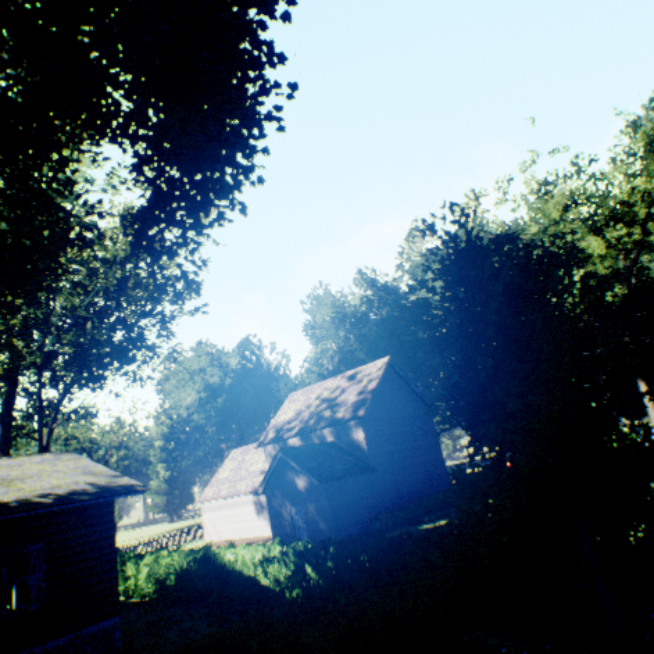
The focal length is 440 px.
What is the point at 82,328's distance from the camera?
2713 cm

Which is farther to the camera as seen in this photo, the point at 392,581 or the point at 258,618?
the point at 392,581

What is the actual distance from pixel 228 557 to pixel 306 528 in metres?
10.9

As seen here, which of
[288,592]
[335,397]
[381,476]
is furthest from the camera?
[335,397]

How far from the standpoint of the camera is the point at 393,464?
1264 inches

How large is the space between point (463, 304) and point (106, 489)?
11.7 metres

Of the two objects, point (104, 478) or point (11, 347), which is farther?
point (11, 347)

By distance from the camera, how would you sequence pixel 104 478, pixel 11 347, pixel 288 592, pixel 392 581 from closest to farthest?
pixel 392 581 < pixel 104 478 < pixel 288 592 < pixel 11 347

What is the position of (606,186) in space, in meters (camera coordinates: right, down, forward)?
(16.84, -8.53, 28.33)

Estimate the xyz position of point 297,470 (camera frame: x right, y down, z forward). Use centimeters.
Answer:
(-186, 883, 2752)

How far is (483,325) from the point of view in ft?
33.6

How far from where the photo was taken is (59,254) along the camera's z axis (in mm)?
16342

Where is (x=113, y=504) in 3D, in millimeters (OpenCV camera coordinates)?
(-6942, 5758, 13962)

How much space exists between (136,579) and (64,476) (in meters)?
9.44

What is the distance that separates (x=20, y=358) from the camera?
22365 millimetres

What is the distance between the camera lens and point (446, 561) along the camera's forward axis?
36.1 feet

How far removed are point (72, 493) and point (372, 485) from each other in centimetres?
2057

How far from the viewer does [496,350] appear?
10.2 meters

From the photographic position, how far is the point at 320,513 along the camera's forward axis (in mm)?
26129

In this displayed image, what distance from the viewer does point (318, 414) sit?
114 ft

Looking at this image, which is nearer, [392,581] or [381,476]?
[392,581]

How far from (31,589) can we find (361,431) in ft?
65.6

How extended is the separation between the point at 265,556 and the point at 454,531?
685cm
